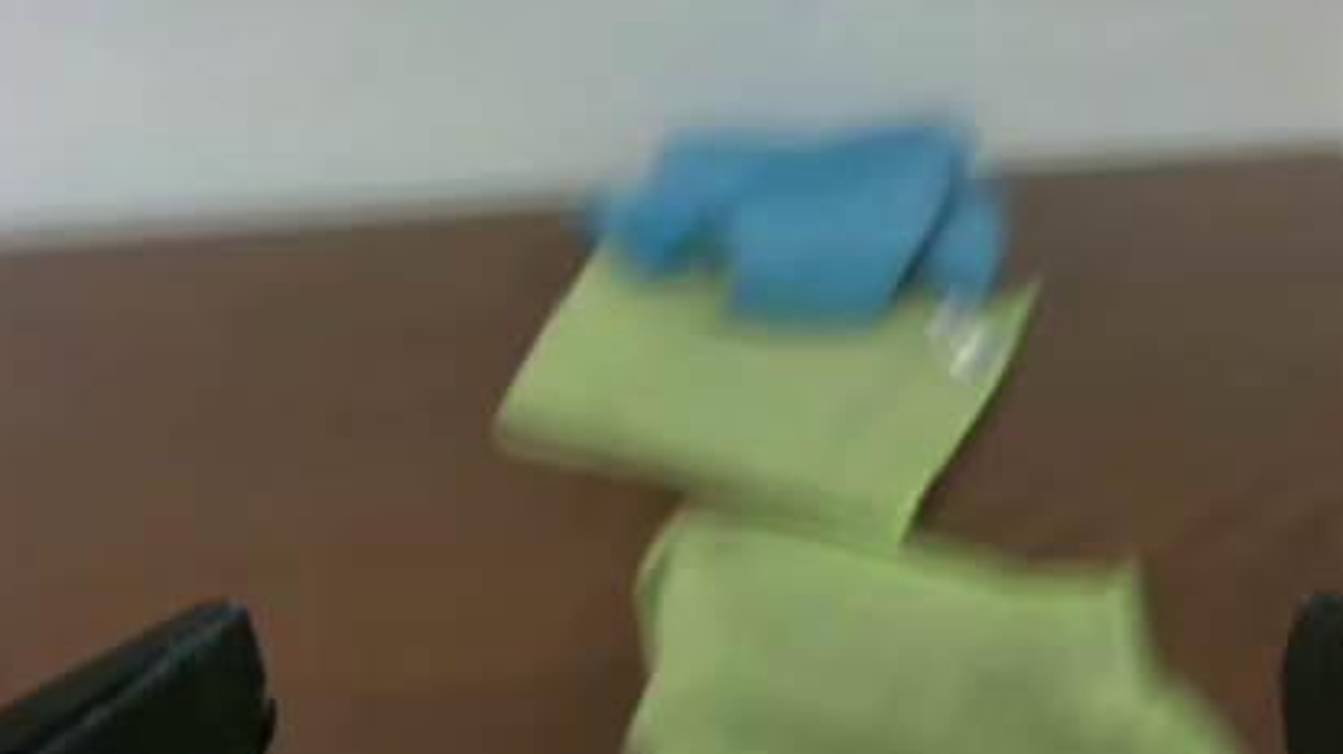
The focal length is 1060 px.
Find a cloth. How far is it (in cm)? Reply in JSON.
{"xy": [915, 719], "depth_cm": 28.0}
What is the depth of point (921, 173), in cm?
52.6
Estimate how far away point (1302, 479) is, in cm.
40.8
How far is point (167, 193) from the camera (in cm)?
59.8
